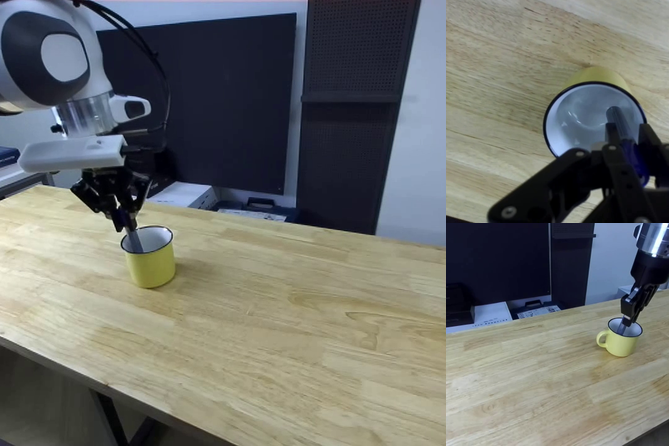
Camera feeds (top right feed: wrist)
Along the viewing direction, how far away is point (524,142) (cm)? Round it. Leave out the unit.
33
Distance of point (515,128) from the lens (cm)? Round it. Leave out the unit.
32
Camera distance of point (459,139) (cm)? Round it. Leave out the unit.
35
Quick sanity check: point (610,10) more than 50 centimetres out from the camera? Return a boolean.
false
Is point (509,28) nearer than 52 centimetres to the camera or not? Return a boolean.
true
